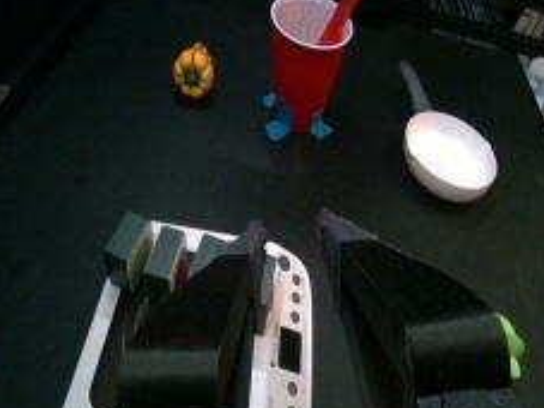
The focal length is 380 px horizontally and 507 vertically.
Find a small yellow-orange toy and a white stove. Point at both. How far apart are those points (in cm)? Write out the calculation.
Small yellow-orange toy: pixel (195, 73), depth ≈ 49.6 cm
White stove: pixel (293, 385), depth ≈ 30.0 cm
Gap across the image ≈ 26.0 cm
Depth gap = 49.6 − 30.0 = 19.6 cm
Distance = √(gap across the image² + depth gap²) = √(26.0² + 19.6²) = 32.6 cm
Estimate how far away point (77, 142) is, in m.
0.446
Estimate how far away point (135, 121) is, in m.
0.478
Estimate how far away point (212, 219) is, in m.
0.414
